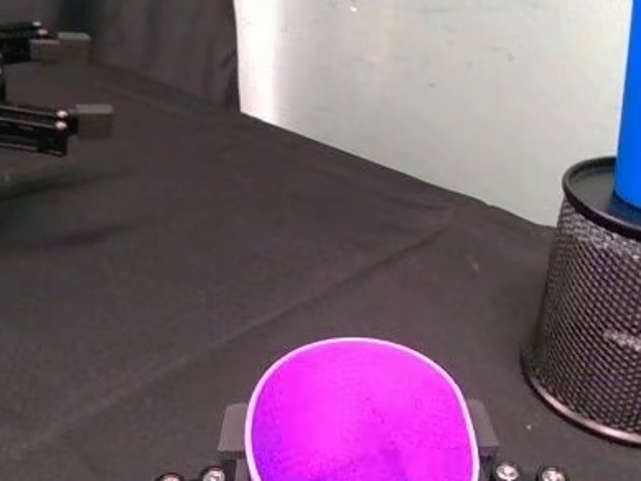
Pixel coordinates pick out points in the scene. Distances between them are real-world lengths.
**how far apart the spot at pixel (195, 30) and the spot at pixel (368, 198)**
~22.0 in.

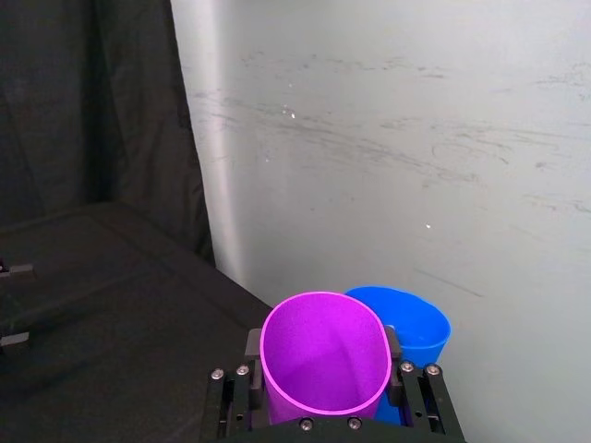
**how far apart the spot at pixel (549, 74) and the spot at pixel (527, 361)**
~16.4 in.

